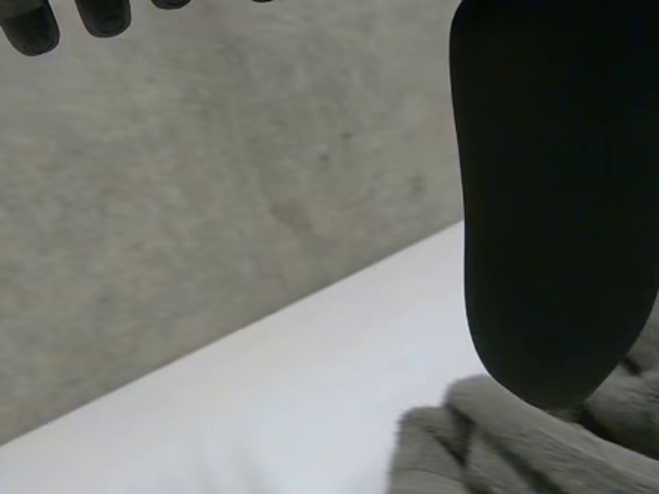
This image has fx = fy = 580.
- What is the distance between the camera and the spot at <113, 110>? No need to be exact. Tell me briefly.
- Somewhere near 0.61 m.
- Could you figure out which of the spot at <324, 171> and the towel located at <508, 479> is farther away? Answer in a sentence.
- My answer is the spot at <324, 171>.
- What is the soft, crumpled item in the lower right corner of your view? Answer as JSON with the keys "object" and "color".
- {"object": "cloth, possibly a towel", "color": "grey"}
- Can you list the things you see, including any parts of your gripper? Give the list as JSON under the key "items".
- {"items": ["black gripper fingers", "grey fabric", "white surface", "mottled grey-beige surface"]}
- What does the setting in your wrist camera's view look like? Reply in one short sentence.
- A plain white surface borders a mottled grey-beige area that looks like a floor or carpet.
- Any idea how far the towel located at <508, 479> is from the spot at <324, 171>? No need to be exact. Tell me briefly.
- Close to 0.49 m.
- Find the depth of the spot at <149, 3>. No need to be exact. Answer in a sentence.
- I'd say 0.61 m.
